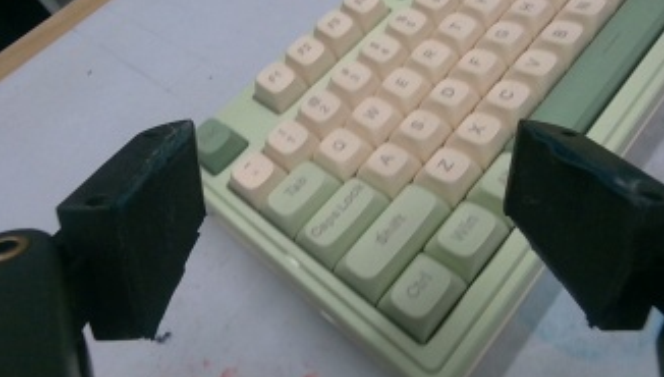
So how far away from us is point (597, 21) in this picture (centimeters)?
Roughly 17.3 centimeters from the viewpoint.
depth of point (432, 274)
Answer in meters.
Approximately 0.133 meters.
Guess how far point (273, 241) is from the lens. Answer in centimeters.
15.8 centimeters or so.
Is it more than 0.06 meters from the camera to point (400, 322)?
yes
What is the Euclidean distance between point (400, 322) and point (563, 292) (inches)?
About 2.3 inches apart.
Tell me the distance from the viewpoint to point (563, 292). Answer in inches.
Somewhere near 5.8 inches.
